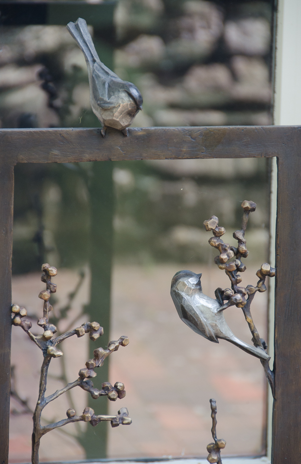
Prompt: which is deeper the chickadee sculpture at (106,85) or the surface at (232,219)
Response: Probably the surface at (232,219).

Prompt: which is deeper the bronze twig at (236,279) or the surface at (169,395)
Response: Probably the surface at (169,395).

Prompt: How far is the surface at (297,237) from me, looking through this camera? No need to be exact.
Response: I'd estimate 598 mm.

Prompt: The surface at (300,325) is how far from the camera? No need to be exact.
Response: Maybe 601 mm.

